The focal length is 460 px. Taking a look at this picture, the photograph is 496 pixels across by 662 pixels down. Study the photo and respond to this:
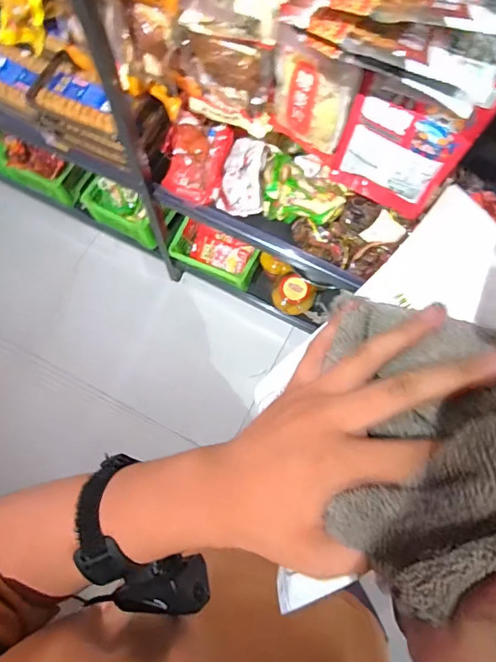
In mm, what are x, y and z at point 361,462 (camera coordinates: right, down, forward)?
(52, 61, 214)

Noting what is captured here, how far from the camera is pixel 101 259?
1.696 metres

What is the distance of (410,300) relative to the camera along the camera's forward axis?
0.281 metres

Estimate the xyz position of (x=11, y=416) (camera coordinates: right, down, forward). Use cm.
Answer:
(-108.4, 39.3, 208.1)

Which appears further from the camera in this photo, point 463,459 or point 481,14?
point 481,14

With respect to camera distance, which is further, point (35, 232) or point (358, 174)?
point (35, 232)

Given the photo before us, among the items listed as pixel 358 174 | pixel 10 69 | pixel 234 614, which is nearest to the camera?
pixel 234 614

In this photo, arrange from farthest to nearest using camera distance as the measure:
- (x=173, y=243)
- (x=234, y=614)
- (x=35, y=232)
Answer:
(x=35, y=232), (x=173, y=243), (x=234, y=614)

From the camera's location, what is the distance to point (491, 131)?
0.949 m

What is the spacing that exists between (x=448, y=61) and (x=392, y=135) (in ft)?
0.683

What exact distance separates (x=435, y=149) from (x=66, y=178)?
4.038 ft

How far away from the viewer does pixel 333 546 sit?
0.216 metres

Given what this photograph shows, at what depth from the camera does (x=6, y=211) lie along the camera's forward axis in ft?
6.977

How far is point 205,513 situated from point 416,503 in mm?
118

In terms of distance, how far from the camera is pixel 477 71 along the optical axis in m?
0.553

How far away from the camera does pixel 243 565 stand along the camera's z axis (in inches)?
17.63

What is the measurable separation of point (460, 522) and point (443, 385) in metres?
0.062

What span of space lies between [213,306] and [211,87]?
87.7 cm

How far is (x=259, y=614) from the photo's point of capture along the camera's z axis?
35.9cm

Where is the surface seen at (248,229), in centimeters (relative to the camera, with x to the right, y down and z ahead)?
(-0.3, -25.7, 118.0)

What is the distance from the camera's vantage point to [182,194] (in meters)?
1.167

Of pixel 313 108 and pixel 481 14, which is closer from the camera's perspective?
pixel 481 14

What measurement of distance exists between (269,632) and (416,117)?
71.2 cm
